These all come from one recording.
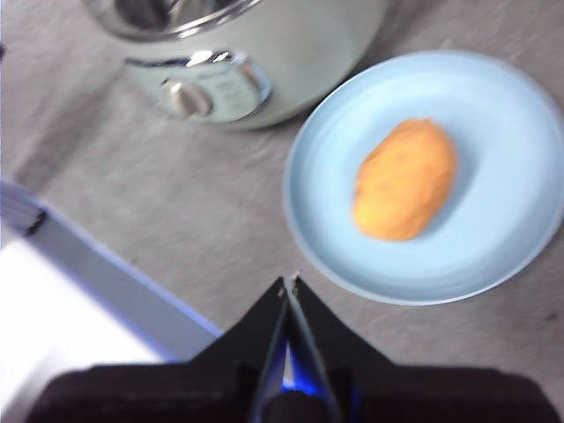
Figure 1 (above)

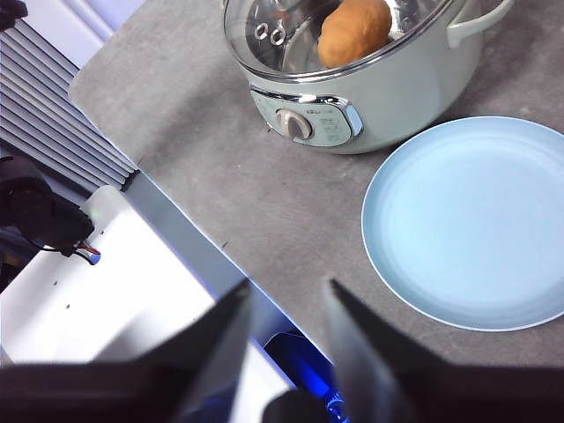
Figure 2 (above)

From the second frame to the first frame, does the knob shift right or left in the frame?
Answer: left
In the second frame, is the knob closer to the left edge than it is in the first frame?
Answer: no
